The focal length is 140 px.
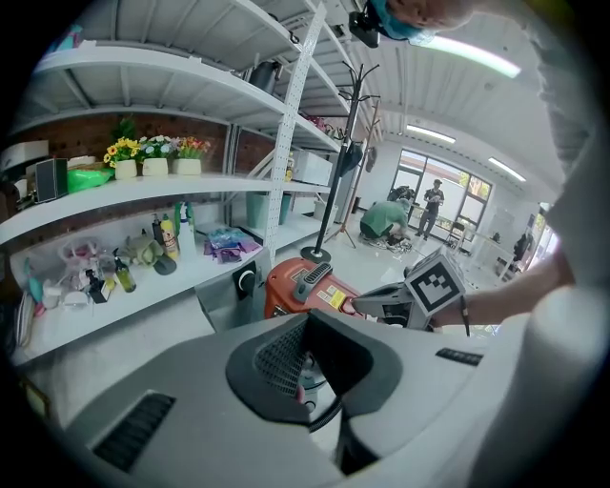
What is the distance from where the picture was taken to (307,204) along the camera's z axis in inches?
91.18

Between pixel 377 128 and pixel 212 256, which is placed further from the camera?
pixel 377 128

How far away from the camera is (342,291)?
1.178ft

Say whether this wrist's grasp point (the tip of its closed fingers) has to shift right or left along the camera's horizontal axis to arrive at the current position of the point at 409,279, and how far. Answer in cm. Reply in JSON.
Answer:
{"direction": "right", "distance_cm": 13.2}

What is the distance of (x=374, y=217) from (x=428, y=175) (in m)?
4.084

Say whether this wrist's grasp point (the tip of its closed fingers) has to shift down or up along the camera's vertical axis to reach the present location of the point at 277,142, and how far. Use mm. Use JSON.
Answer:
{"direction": "up", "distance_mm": 592}

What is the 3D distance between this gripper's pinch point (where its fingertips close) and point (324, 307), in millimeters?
207

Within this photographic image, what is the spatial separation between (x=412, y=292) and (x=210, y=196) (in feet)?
4.500

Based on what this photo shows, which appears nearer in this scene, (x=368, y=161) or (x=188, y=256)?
(x=188, y=256)

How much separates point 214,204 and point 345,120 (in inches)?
114.00

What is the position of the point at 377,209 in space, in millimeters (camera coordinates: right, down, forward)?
(933, -456, 1780)

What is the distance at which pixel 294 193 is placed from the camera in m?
1.869

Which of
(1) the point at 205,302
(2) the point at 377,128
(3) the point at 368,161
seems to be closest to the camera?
(1) the point at 205,302

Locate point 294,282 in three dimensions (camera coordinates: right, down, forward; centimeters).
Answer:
(-3.3, 9.5, 33.8)

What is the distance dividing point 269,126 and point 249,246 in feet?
3.014

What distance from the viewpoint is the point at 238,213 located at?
4.241 feet

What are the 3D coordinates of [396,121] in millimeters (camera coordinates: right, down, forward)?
(2397, -3289, 2804)

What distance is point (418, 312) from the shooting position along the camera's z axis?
17.7 cm

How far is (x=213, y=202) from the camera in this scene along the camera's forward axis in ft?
3.483

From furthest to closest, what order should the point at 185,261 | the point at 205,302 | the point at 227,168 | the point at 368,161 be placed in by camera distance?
the point at 368,161, the point at 227,168, the point at 185,261, the point at 205,302

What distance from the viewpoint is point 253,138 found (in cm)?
109.9

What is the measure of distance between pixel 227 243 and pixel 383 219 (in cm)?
174.6

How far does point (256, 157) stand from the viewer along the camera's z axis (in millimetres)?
1245

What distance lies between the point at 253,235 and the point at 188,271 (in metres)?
0.638

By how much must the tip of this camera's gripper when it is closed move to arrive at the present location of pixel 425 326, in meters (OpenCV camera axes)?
(0.179, 0.079, 0.062)

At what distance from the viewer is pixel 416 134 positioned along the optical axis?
3.185 metres

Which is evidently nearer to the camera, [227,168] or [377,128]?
[227,168]
